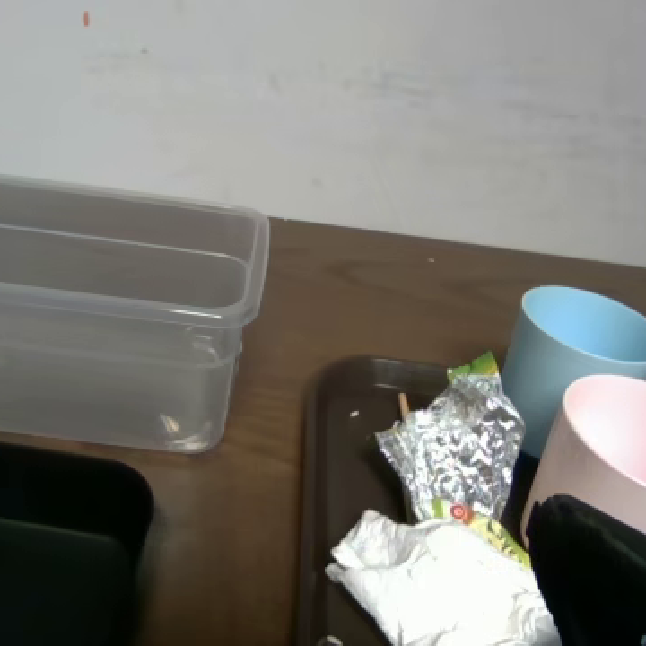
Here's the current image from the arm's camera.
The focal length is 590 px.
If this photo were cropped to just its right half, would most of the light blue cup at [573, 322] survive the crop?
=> Yes
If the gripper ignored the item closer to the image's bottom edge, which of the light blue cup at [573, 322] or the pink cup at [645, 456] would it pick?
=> The light blue cup
